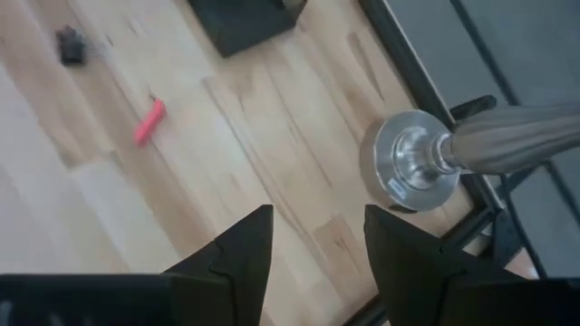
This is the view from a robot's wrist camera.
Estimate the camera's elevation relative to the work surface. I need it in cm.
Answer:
The camera is at 32.7 centimetres.
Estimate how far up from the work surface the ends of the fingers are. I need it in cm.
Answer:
The tips are 22.4 centimetres up.
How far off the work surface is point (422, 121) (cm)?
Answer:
It's 3.6 centimetres up.
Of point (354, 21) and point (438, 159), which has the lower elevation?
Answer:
Point (354, 21) is lower.
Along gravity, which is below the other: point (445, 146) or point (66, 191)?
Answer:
It's point (66, 191).
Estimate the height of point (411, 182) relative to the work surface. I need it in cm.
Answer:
Its height is 3.9 centimetres.
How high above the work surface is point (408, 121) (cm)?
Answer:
It's 3.5 centimetres up.
